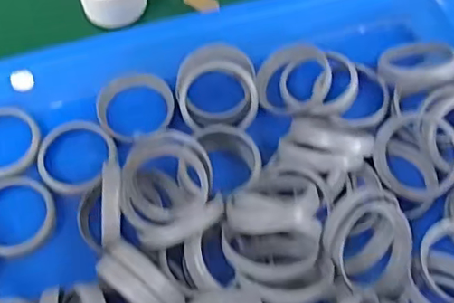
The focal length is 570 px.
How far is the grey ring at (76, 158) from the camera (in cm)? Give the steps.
Opposite edges: (38, 153), (116, 153)
Real size ≈ 5.8 cm
Apparent size = 116 - 38 = 78 px
Distance from the camera = focal length * real size / apparent size = 570 * 5.8 / 78 = 42.4 cm
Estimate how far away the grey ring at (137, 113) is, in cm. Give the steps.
Opposite edges: (96, 108), (174, 108)
Real size ≈ 6.1 cm
Apparent size = 174 - 96 = 78 px
Distance from the camera = focal length * real size / apparent size = 570 * 6.1 / 78 = 44.6 cm
